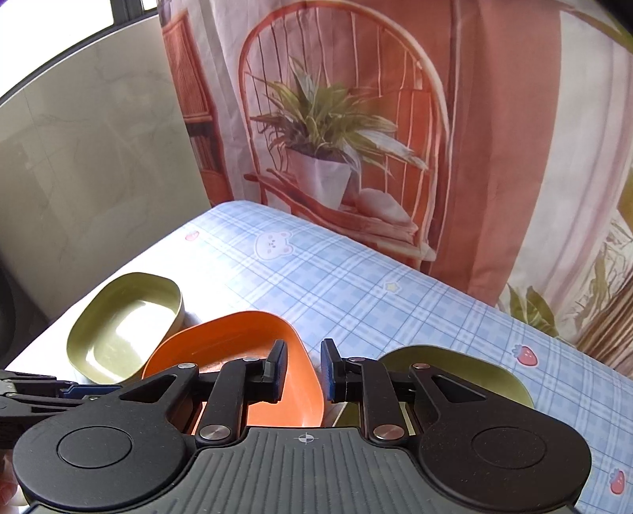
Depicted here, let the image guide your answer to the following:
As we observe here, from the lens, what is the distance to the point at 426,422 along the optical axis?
0.07 metres

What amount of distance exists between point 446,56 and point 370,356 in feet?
1.02

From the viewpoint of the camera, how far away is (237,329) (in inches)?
10.18

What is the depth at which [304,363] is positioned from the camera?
0.724ft

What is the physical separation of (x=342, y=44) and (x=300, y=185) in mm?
281

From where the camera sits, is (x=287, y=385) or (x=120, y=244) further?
(x=120, y=244)

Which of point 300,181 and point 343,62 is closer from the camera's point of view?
point 343,62

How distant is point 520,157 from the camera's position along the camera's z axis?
0.23 metres

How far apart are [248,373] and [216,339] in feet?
0.59

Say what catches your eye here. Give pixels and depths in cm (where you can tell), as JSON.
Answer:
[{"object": "printed curtain", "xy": [495, 158], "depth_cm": 25.1}, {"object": "blue plaid tablecloth", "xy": [356, 284], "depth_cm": 31.7}, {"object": "green bowl", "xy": [455, 367]}, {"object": "green plate", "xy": [122, 324], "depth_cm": 31.1}, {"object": "pale wall", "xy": [99, 158], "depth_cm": 78.1}]

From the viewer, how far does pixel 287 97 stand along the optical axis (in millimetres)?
409

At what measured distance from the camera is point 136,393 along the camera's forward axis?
6.9 centimetres

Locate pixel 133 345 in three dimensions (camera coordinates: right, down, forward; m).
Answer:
(-0.190, 0.077, 0.288)

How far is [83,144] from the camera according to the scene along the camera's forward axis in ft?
2.36

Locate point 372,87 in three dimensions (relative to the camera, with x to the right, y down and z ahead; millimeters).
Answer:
(85, -231, 303)

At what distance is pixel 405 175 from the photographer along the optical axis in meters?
0.35

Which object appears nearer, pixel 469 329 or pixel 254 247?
pixel 469 329

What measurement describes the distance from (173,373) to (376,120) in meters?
0.36
